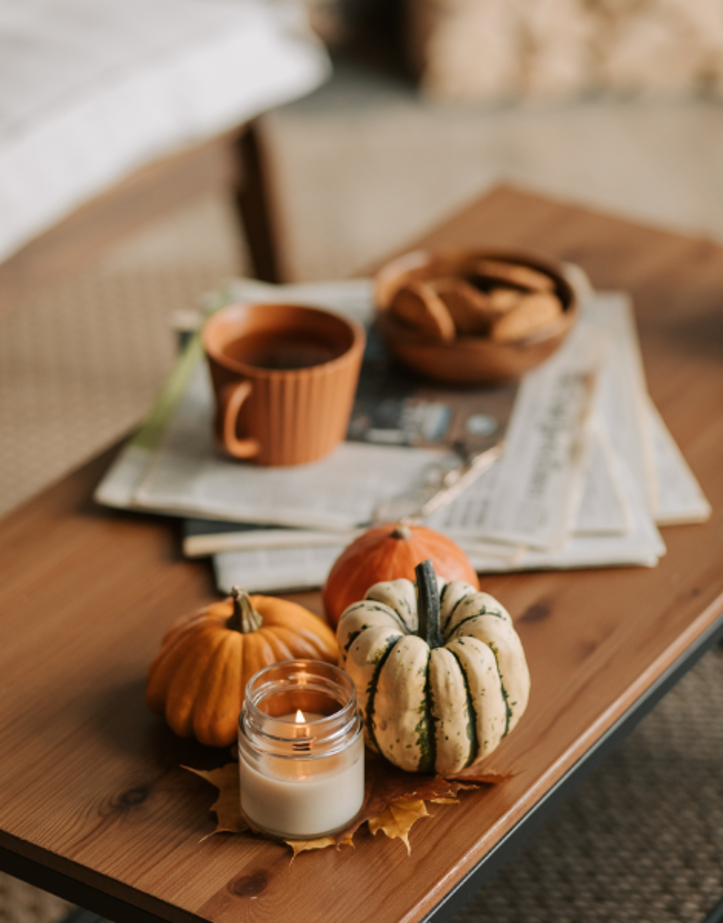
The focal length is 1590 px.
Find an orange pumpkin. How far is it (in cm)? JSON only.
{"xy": [228, 660], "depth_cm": 79.6}
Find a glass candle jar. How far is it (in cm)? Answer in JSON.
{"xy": [300, 749], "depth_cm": 73.2}
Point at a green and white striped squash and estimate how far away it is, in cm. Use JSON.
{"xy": [434, 671], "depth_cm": 75.0}
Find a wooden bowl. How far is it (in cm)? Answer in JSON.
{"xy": [468, 348], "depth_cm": 105.8}
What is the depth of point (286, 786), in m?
0.735
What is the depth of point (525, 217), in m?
1.334
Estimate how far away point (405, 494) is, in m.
0.991
